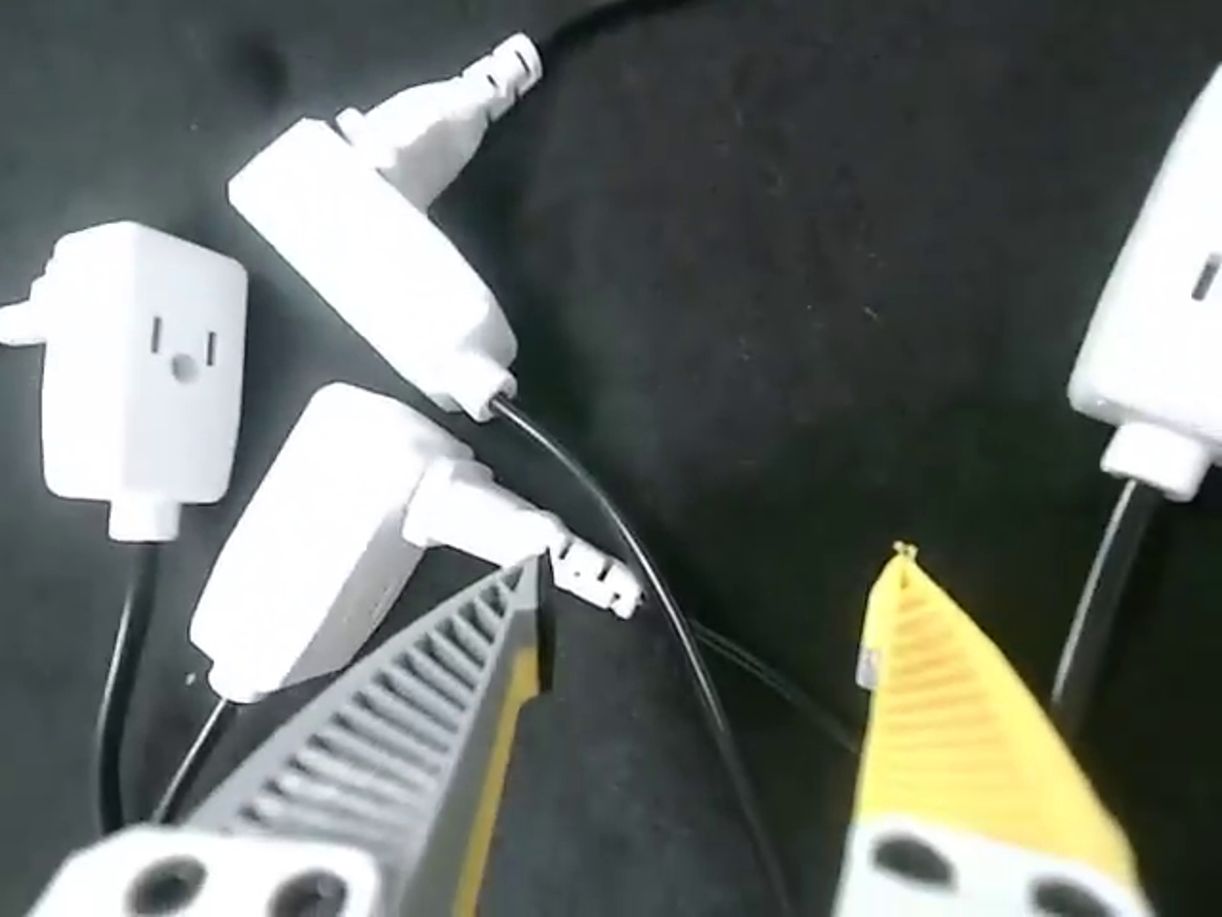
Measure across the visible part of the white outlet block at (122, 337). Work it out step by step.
Real size ≈ 5.6 cm
Edges: (111, 537), (129, 222)
Size in the image = √((129 - 111)² + (537 - 222)²) = 316 px
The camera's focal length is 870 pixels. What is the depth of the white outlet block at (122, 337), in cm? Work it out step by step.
Depth = focal length · real size / size in the image = 870 · 5.6 / 316 = 15.4 cm
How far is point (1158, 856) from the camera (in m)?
0.119
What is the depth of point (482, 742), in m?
0.094
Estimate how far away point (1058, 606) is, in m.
0.127
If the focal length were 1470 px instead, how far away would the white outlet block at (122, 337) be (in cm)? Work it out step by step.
Depth = focal length · real size / size in the image = 1470 · 5.6 / 316 = 26.1 cm
